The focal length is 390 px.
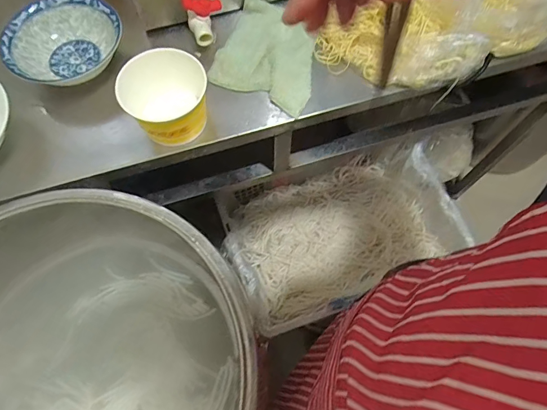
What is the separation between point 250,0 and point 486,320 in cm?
66.5

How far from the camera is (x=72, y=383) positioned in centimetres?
60.2

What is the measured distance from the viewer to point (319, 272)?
86.3 centimetres

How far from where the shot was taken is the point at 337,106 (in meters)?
0.612

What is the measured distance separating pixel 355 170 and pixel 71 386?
0.710 m

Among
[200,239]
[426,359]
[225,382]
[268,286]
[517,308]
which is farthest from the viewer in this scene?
[268,286]

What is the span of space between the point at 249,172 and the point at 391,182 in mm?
370

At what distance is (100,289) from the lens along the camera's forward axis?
0.650 meters

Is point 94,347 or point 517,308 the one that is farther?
point 94,347

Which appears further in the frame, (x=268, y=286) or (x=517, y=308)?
(x=268, y=286)

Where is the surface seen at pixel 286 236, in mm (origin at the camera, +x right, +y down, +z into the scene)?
(30, 73, 894)

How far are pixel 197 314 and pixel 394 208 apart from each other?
527 mm

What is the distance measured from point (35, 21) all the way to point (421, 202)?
0.841 m

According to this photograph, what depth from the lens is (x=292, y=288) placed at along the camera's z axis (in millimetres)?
851

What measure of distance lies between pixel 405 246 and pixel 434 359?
0.671 m

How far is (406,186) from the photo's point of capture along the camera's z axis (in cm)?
92.9

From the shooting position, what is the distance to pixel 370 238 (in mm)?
895

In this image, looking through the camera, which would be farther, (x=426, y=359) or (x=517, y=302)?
(x=426, y=359)

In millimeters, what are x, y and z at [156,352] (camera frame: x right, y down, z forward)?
(-185, 234, 625)

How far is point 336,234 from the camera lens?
897 millimetres

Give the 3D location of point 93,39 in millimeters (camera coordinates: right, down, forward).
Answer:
(-305, -281, 667)

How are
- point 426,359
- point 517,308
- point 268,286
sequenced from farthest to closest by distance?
point 268,286 → point 426,359 → point 517,308

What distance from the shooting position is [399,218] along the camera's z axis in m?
0.917
